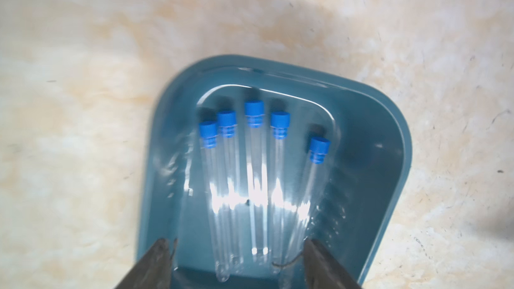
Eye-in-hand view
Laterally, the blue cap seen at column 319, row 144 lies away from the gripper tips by 3 in to the right.
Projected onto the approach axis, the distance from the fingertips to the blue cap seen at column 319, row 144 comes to 4 in.
